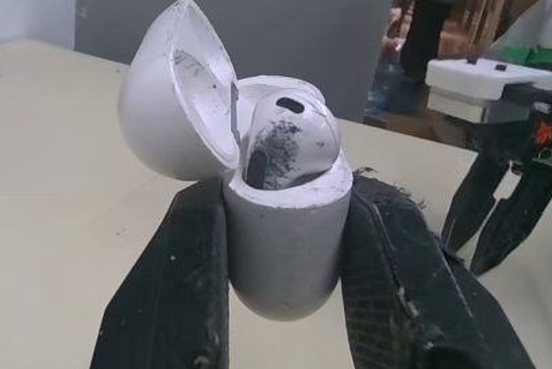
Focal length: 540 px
What is the longest dimension of the lid at (177, 97), in centimetres? A rough figure will do.
3
